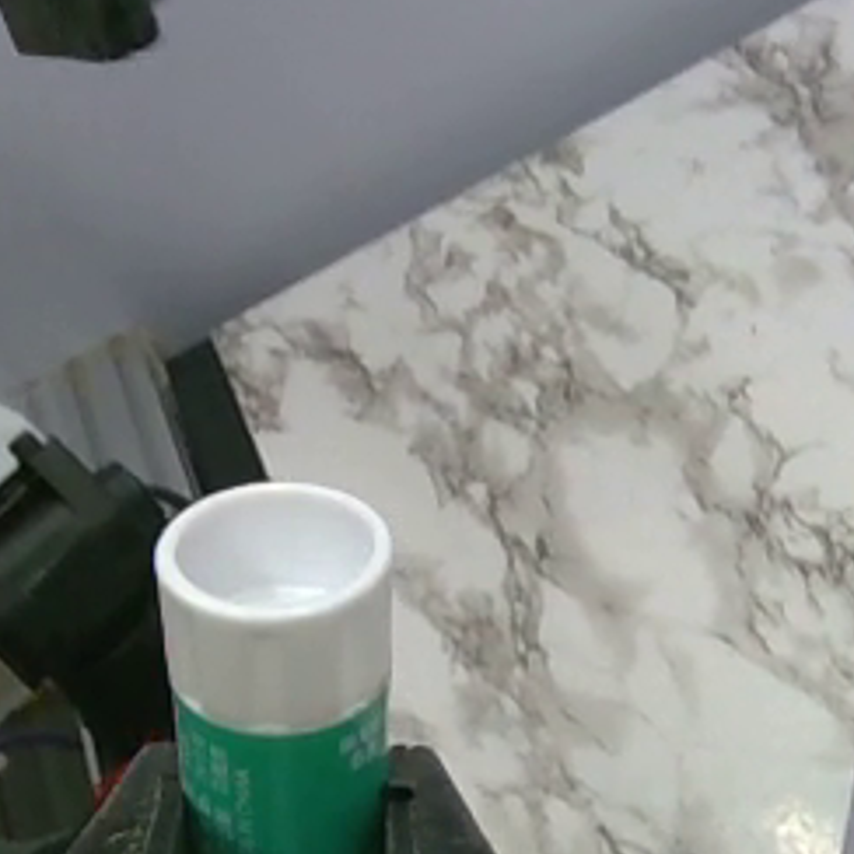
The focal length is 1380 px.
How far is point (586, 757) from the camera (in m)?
0.537
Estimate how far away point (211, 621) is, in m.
0.109
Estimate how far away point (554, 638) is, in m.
0.578
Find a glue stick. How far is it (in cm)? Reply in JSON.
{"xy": [271, 568], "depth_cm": 11.3}
